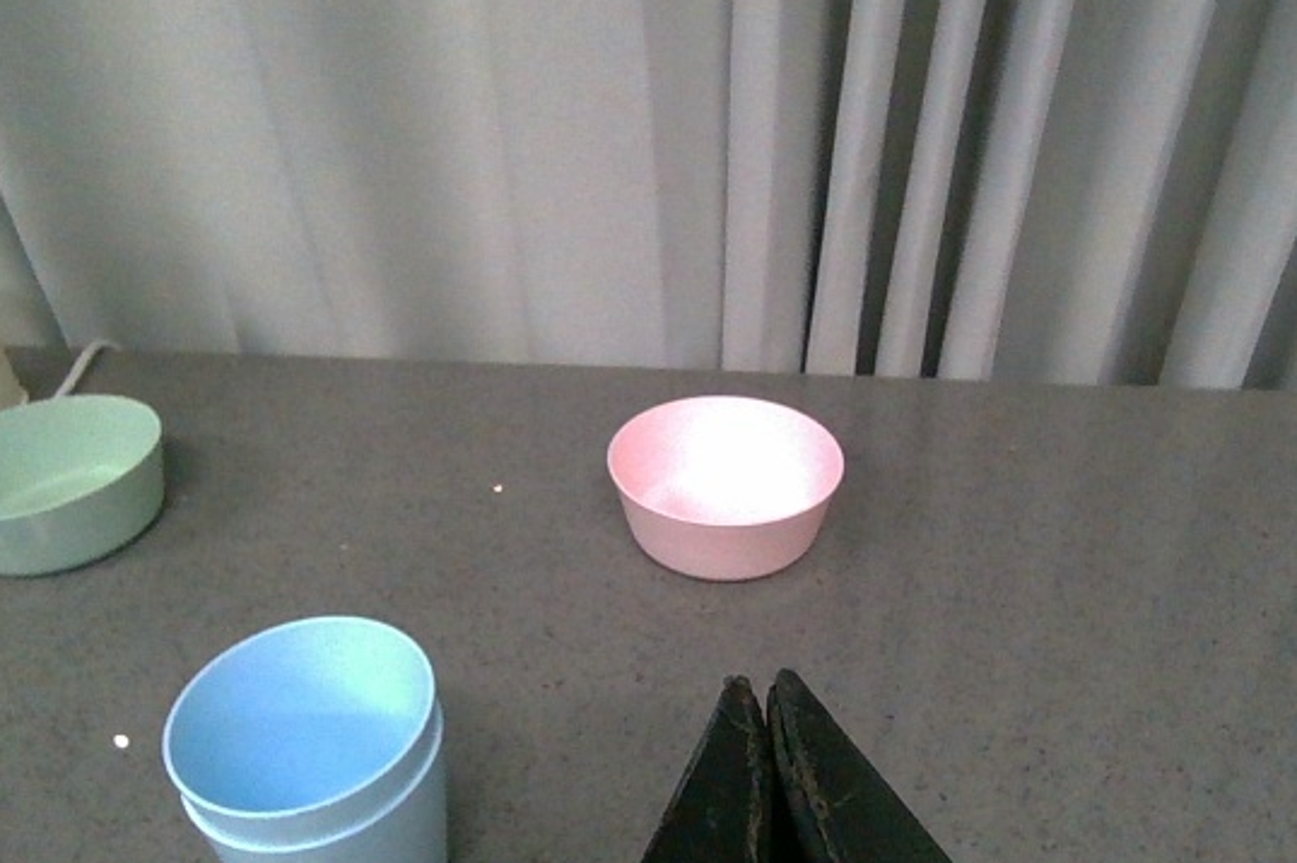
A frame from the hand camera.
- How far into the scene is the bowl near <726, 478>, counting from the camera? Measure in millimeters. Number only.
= 540
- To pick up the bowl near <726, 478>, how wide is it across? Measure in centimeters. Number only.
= 11.1
